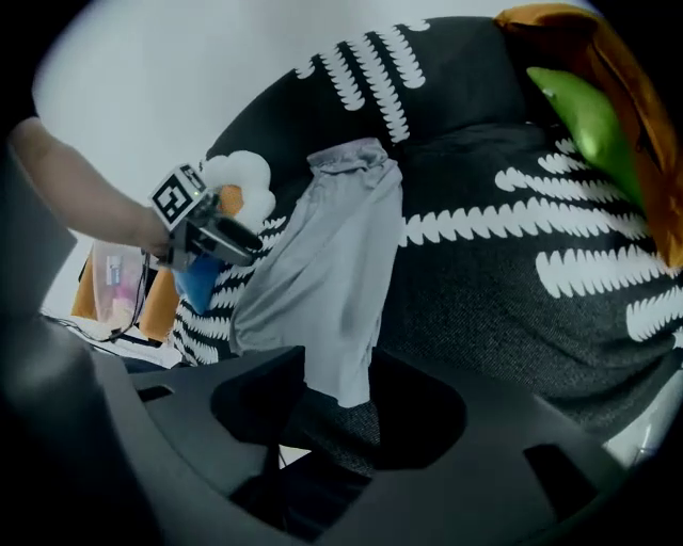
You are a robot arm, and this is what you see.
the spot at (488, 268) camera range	12cm
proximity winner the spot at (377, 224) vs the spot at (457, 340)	The spot at (457, 340)
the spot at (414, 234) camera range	18cm
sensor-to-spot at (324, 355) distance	16cm
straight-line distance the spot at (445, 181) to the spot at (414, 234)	10cm
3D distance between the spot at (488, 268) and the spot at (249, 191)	53cm
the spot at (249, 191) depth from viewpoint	39cm
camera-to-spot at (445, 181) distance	19cm
